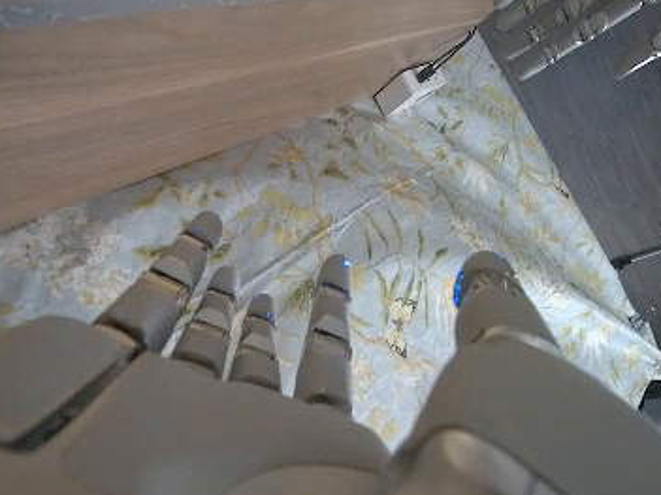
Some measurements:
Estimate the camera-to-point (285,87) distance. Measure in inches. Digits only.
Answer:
20.6
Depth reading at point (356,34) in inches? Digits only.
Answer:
20.3
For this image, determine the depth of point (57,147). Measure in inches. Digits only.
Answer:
12.7
